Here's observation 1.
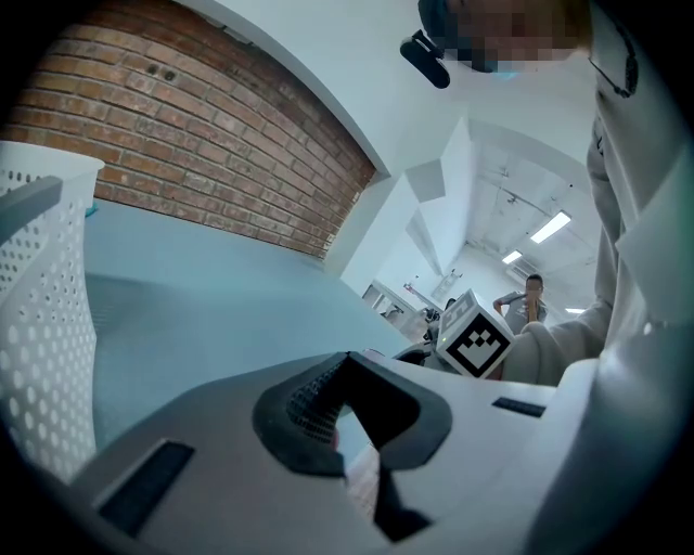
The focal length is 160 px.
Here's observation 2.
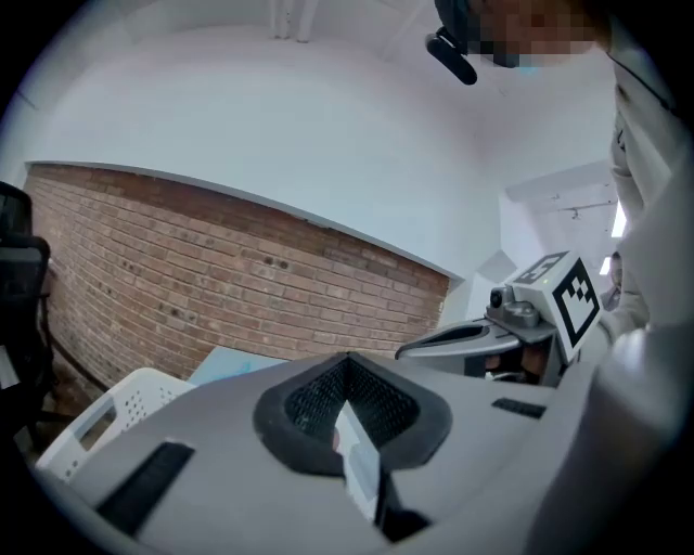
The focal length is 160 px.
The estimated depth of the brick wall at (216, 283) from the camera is 61 cm.
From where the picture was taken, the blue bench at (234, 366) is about 51 cm away.
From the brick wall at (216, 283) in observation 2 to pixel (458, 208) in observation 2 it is 142 cm.
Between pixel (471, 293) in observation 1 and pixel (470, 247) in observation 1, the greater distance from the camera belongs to pixel (470, 247) in observation 1.
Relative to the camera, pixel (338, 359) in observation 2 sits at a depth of 10 cm.
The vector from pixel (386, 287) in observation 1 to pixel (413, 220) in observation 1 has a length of 78 cm.
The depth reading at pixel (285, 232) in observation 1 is 79 cm.
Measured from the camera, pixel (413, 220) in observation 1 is 158 cm away.
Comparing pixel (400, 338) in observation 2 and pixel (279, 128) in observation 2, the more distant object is pixel (400, 338) in observation 2.
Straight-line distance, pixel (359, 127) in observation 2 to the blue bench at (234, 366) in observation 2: 123 cm.
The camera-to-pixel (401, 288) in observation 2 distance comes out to 93 cm.
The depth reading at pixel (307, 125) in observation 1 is 54 cm.
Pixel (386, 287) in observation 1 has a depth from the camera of 141 cm.
